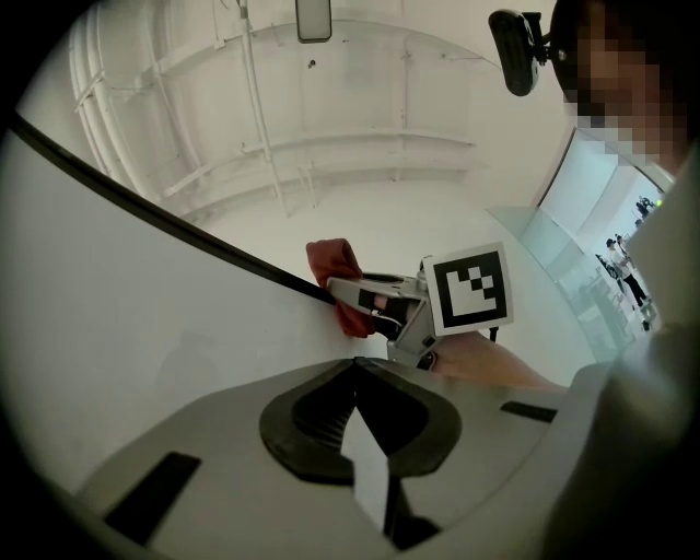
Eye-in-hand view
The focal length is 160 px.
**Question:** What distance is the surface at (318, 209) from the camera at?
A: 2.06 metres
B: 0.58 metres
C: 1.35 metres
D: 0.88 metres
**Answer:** C

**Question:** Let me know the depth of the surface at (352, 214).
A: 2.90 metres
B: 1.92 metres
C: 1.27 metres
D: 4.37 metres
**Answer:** C

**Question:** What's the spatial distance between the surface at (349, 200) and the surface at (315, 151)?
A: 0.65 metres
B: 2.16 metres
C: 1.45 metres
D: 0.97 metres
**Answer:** A

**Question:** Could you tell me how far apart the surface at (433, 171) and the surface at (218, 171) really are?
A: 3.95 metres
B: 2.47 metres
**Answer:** B

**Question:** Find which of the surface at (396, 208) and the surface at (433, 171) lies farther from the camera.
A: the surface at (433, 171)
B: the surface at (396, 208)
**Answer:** A

